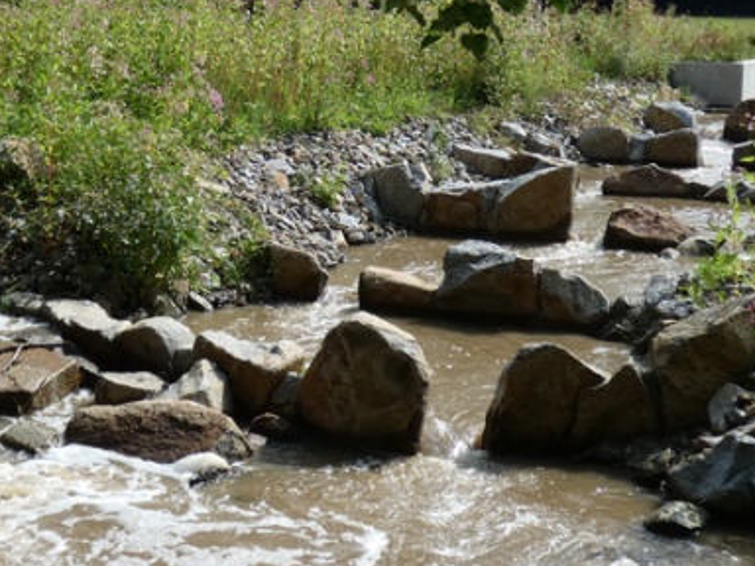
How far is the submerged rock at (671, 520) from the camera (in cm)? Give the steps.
Opposite edges: (646, 520), (703, 527)
Real span ≈ 24.4 cm
Span in pixels = √((703 - 646)² + (527 - 520)²) = 57 px
Focal length ≈ 1090 px
Depth = focal length · real span / span in pixels = 1090 · 24.4 / 57 = 466.6 cm
